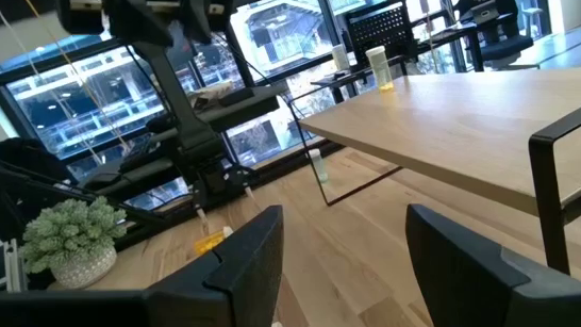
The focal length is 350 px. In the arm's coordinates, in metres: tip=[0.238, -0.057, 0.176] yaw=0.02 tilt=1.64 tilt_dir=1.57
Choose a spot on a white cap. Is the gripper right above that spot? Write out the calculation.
White cap: at (378, 50)
Spot straight below the gripper: below the image
Error right in the image ≈ 0.087 m
Error up in the image ≈ 0.404 m
Image right, in the arm's axes = (cos(yaw), sin(yaw)) = (cos(0.02), sin(0.02)) = (1.000, 0.020)
Image up, in the arm's axes = (-sin(yaw), cos(yaw)) = (-0.020, 1.000)
Move = error right × image right + error up × image up = 0.087 × (1.000, 0.020) + 0.404 × (-0.020, 1.000) = (0.079, 0.406) m
Target = tip + move = (0.238, -0.057) + (0.079, 0.406) = (0.317, 0.349) m
Length of the move = √(0.079² + 0.406²) = 0.414 m
Lined up (within 0.02 m)? 0.414 ≥ 0.02, so no
